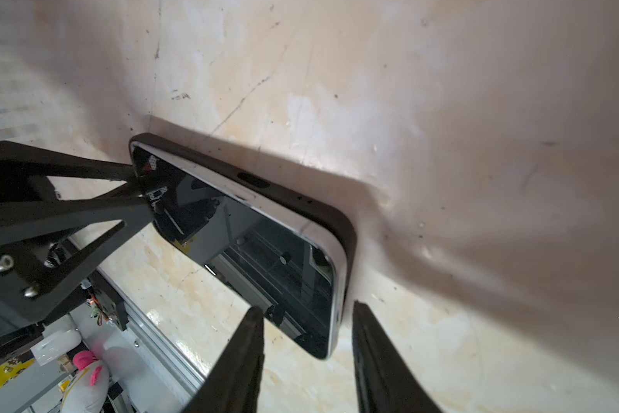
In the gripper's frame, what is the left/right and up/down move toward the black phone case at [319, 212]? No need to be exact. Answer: To line the gripper up with the black phone case at [319, 212] in its own frame, it should move 0.01m right and 0.03m up.
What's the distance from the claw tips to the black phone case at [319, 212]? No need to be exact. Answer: The separation between the fingertips and the black phone case at [319, 212] measures 0.04m.
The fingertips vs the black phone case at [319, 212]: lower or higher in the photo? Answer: In the photo, the fingertips appear lower than the black phone case at [319, 212].
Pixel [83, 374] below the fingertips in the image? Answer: Yes.
